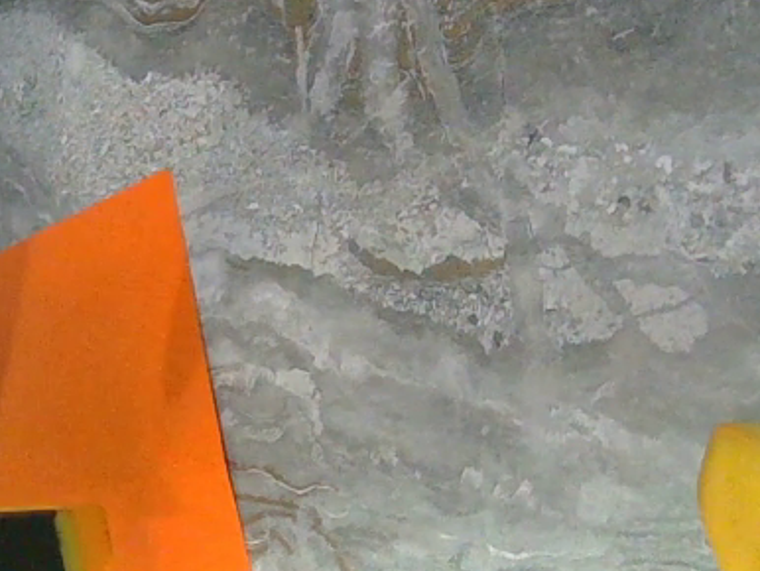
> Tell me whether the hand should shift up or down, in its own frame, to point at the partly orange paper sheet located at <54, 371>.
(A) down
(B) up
A
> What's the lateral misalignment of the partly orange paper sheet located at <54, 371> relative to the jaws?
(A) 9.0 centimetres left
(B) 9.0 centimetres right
A
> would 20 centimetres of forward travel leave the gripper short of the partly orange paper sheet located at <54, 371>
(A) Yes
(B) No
B
